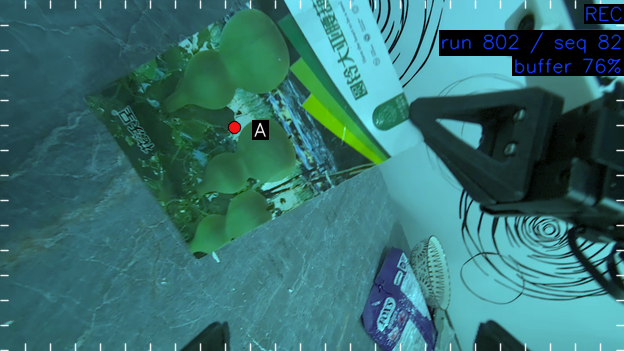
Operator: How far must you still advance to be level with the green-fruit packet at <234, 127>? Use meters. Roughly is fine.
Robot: 0.10
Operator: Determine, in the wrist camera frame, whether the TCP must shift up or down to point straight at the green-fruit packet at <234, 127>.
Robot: up
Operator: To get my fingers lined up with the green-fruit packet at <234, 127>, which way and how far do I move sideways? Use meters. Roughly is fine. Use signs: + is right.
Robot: -0.07
